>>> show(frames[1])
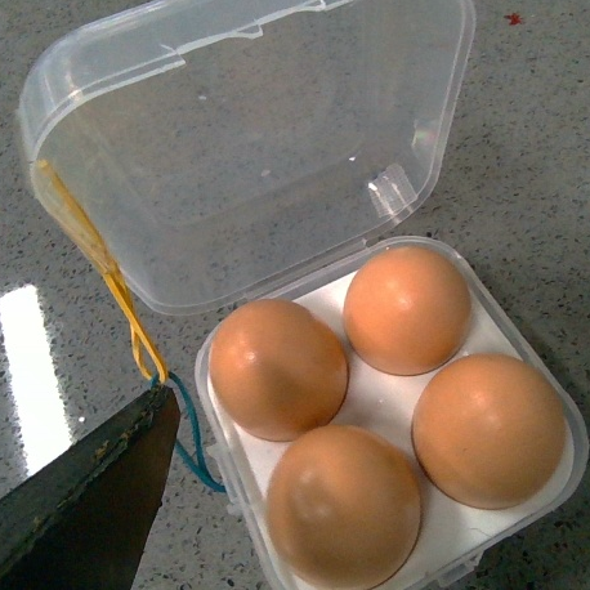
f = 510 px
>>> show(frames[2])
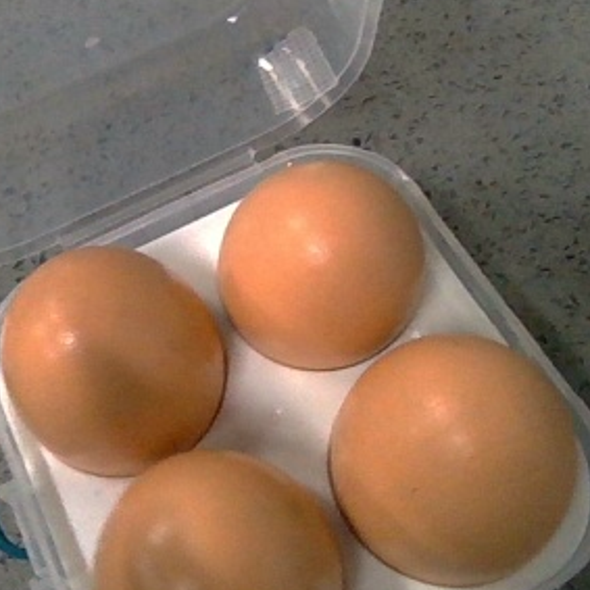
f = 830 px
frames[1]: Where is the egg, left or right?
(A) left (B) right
B
